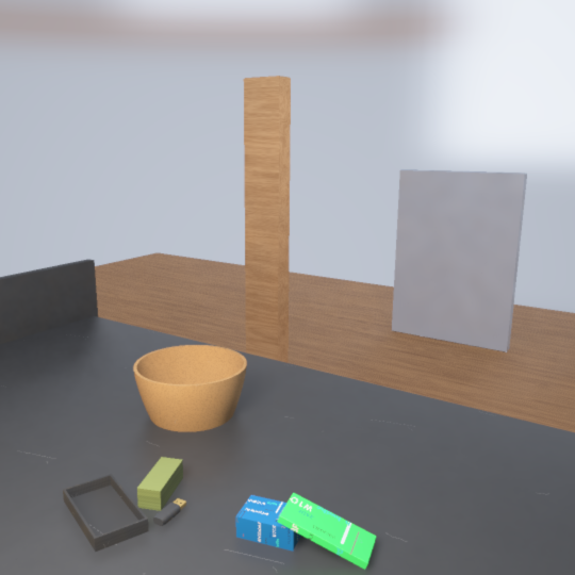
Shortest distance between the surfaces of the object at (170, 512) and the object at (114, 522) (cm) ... 0.9 cm
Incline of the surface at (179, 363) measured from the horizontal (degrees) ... 78°
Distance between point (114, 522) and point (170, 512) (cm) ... 5.9 cm
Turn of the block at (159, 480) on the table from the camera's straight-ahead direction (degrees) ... 11°
